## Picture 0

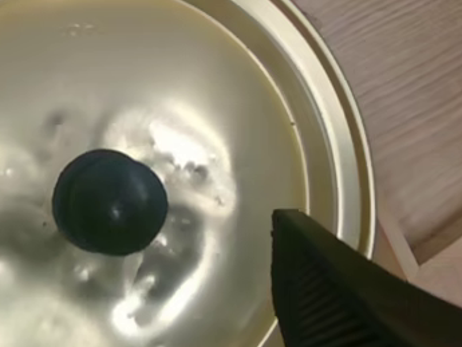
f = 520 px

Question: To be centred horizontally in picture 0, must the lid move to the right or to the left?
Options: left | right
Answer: right

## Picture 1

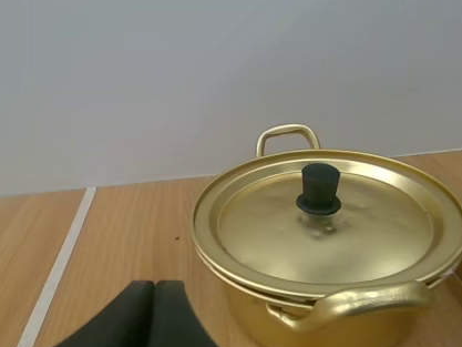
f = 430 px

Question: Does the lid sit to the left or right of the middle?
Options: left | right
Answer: right

